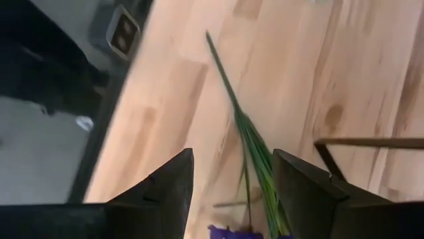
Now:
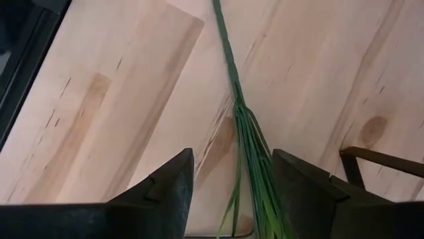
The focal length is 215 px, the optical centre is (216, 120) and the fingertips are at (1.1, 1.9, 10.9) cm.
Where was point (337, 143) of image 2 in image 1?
[309, 131]
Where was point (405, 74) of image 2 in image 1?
[348, 72]
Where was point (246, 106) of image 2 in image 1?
[243, 113]
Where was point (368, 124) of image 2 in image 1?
[329, 112]
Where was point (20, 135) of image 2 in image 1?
[105, 154]
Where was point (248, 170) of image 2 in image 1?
[251, 154]
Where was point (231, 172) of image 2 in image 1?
[240, 157]
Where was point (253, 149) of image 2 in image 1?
[251, 140]
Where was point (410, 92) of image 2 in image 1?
[355, 83]
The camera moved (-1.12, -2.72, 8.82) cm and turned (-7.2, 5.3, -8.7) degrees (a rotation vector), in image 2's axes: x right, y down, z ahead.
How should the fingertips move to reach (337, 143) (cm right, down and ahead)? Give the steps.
Match in image 1: (309, 131)
Lens distortion: small
Without the rotation = (309, 131) rotated by (7.2, -5.3, 8.7) degrees = (286, 116)
Parallax in x = 286 − 337 = -51 px
Pixels from centre = 286 − 216 = 70 px
Depth = (focal length × move right − pixels from centre × move ahead) / parallax = (215 × (-1.12) − 70 × 8.82) / (-51) = (-240.8 − 617.4) / (-51) = -858.2 / (-51) = 16.8 cm
Right of the camera = (x − centre x) × depth / focal length = (337 − 216) × 16.8 / 215 = 9.5 cm
Down from the camera = (y − centre y) × depth / focal length = (143 − 120) × 16.8 / 215 = 1.8 cm
From the fingertips = (right, down, depth) − fingertips = (9.5, 1.8, 16.8) − (1.1, 1.9, 10.9) = (8.4, -0.1, 5.9) cm
Is that point where the fingertips would close? no
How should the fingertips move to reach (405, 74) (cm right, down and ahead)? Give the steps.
Match in image 1: (348, 72)
Lens distortion: small
Without the rotation = (348, 72) rotated by (7.2, -5.3, 8.7) degrees = (333, 65)
Parallax in x = 333 − 405 = -72 px
Pixels from centre = 333 − 216 = 117 px
Depth = (focal length × move right − pixels from centre × move ahead) / parallax = (215 × (-1.12) − 117 × 8.82) / (-72) = (-240.8 − 1031.94) / (-72) = -1272.74 / (-72) = 17.7 cm
Right of the camera ≈ 15.8 cm
Down from the camera ≈ -3.9 cm
From the fingertips = (right, down, depth) − fingertips = (15.8, -3.9, 17.7) − (1.1, 1.9, 10.9) = (14.7, -5.8, 6.8) cm
Is that point where the fingertips would close? no
